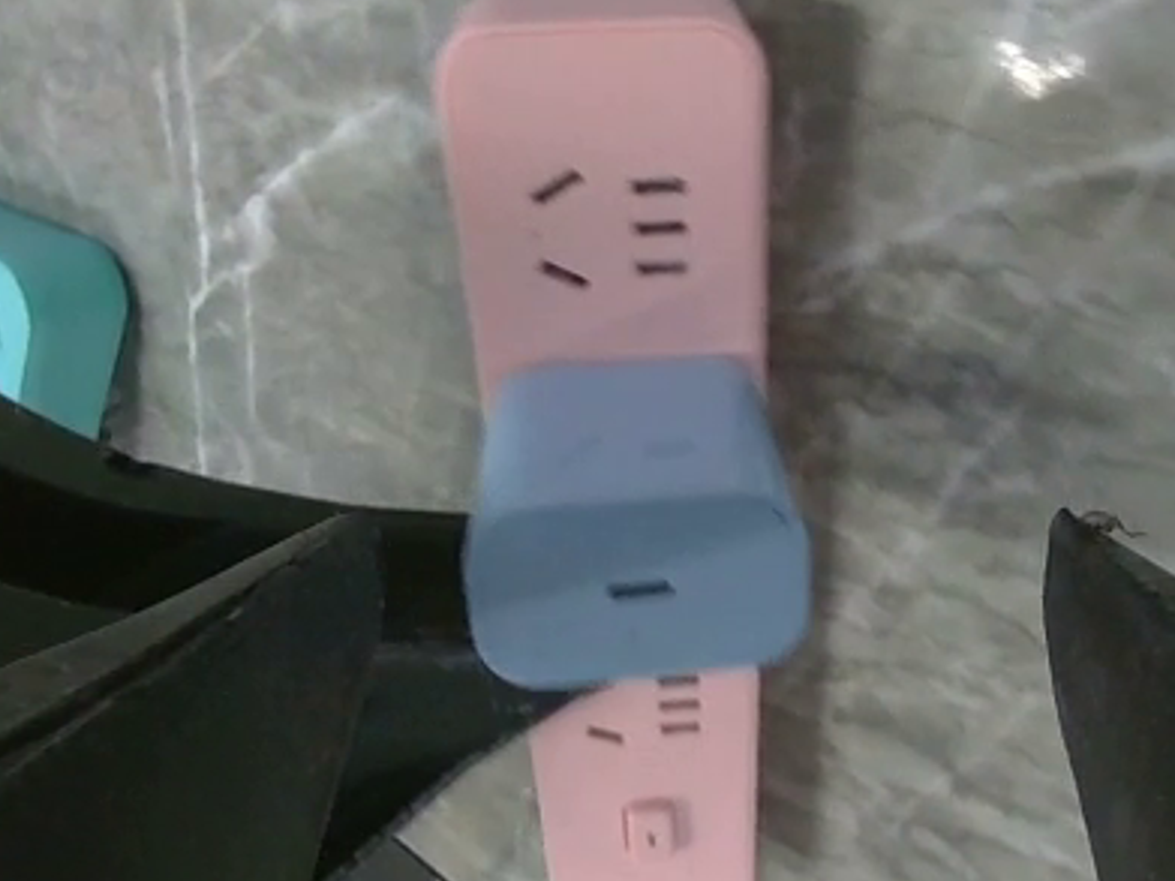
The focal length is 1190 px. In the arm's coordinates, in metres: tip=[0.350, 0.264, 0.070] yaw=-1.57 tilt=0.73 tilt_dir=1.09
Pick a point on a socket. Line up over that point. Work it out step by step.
Socket: pixel (13, 296)
Spot straight below the gripper: (705, 543)
Offset right in the picture ~ -0.296 m
Offset up in the picture ~ -0.067 m, after correcting for the viewing angle (in raw pixels, the point is above the landing spot)
Picture right, in the arm's axes = (cos(yaw), sin(yaw)) = (cos(-1.57), sin(-1.57)) = (0.001, -1.000)
Picture up, in the arm's axes = (-sin(yaw), cos(yaw)) = (1.000, 0.001)
Move = offset right * picture right + offset up * picture up = -0.296 * (0.001, -1.000) + (-0.067) * (1.000, 0.001) = (-0.067, 0.296) m
Goal = tip + move = (0.350, 0.264) + (-0.067, 0.296) = (0.283, 0.560) m
Length of the move = sqrt((-0.067)**2 + 0.296**2) = 0.303 m
Lined up to begin with (within 0.02 m)? 0.303 >= 0.02, so no
